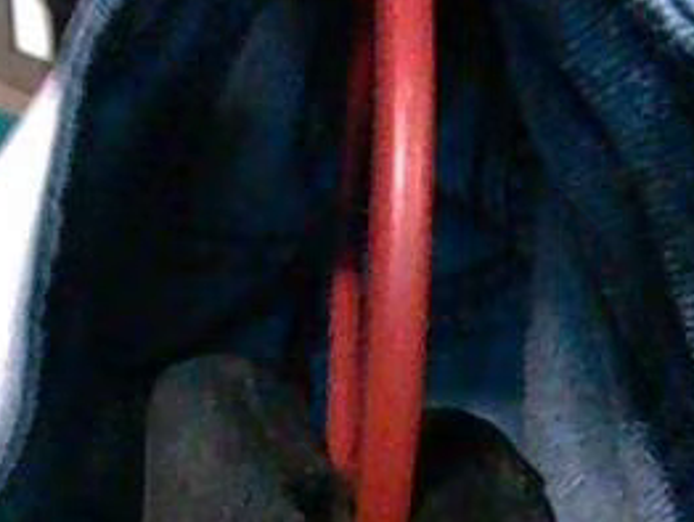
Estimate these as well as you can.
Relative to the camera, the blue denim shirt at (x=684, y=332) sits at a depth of 8.9 cm.
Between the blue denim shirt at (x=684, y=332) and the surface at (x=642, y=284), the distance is 0.7 cm.
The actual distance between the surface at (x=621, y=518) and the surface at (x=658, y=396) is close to 1.5 cm.
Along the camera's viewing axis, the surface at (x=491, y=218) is 11.9 cm out.
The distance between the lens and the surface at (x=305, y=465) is 7.3 cm.
